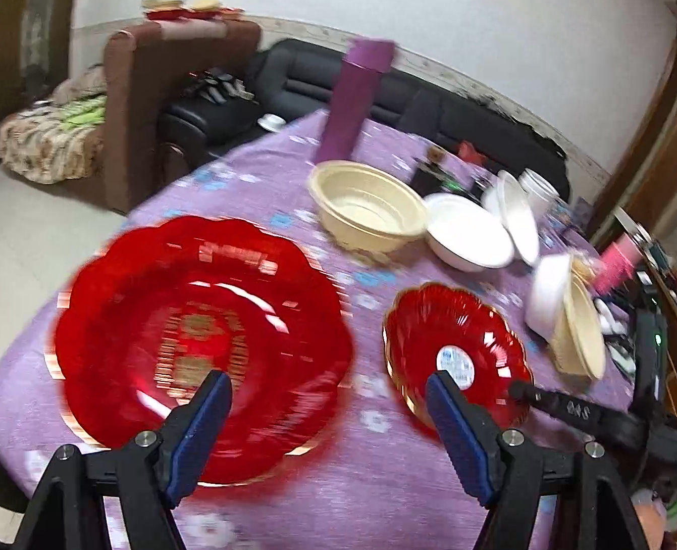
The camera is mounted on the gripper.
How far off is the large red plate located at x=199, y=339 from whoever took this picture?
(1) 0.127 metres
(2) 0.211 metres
2
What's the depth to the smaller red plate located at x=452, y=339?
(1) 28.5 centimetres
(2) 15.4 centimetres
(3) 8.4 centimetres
1
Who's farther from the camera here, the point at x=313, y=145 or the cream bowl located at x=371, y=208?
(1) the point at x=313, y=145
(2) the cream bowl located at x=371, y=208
1
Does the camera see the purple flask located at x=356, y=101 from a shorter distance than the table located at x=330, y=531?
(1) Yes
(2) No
2
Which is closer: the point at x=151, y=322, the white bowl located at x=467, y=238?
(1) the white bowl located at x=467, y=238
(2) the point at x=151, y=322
2
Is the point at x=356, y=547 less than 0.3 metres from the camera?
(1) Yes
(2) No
1
